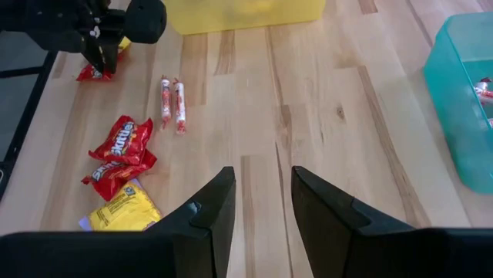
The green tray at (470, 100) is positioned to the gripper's right.
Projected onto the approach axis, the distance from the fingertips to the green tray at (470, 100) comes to 13.6 centimeters.
